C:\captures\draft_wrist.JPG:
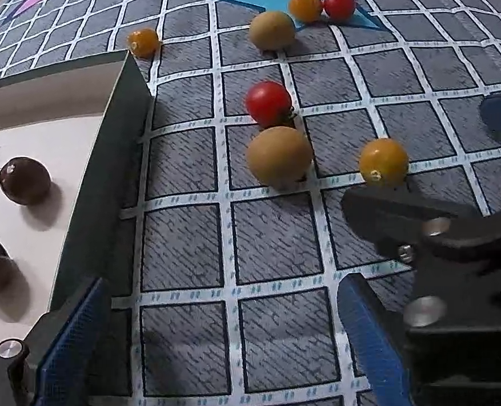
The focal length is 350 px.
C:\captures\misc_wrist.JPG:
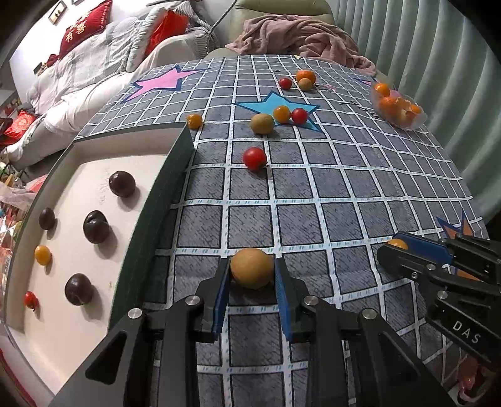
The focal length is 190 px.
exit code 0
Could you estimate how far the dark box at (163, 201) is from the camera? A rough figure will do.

around 14 cm

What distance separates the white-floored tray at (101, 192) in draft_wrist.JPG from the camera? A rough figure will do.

around 14 cm

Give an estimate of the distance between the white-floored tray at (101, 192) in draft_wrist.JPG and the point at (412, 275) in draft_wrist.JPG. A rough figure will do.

around 13 cm

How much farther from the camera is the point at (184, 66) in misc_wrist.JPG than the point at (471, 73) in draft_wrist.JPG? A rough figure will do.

23 cm

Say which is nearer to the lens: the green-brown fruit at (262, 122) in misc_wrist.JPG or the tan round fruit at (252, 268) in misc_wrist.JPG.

the tan round fruit

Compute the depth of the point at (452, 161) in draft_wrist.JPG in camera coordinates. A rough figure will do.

around 15 cm

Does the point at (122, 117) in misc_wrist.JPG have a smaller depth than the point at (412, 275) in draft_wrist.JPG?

no

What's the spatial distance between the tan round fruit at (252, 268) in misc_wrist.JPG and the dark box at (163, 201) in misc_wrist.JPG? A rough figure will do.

around 9 cm

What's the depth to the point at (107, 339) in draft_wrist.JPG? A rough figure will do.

around 13 cm

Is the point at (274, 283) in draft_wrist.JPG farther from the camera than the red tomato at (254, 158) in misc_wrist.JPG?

no

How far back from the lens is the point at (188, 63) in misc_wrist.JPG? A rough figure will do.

around 42 cm

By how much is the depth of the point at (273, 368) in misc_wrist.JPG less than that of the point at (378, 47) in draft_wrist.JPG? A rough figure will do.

10 cm

